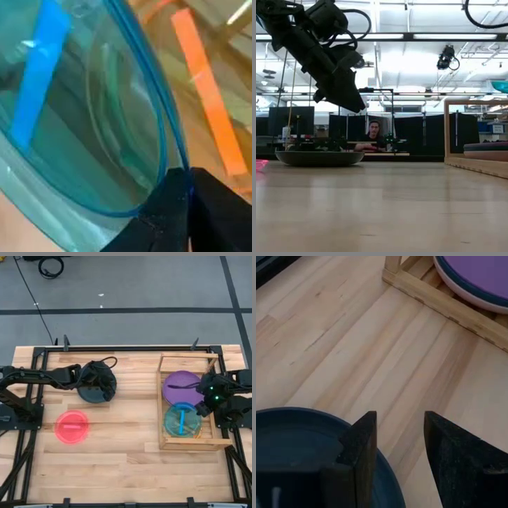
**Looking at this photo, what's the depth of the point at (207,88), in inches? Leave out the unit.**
8.1

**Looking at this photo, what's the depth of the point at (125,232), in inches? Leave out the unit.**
2.7

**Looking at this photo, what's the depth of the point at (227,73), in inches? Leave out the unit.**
7.8

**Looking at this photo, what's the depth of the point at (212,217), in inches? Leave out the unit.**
3.0

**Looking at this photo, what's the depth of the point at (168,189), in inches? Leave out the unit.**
3.5

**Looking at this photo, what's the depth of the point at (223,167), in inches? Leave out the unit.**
8.5

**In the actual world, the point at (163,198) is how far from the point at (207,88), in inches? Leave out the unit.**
5.3

